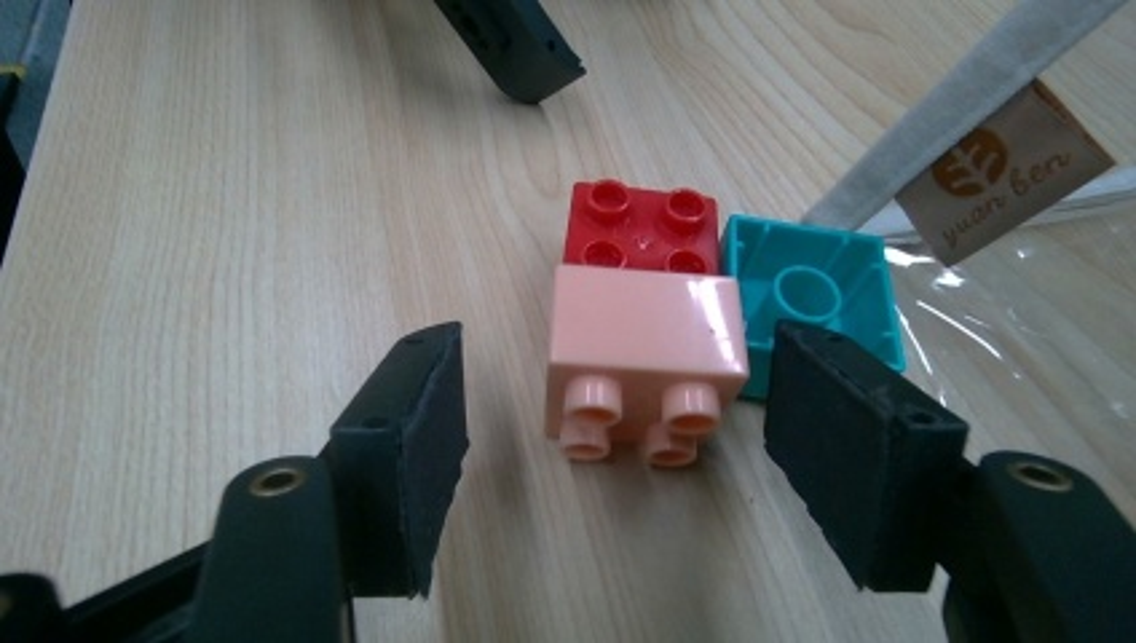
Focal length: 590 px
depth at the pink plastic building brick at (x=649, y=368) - 3.5 inches
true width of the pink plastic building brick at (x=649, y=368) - 1.2 inches
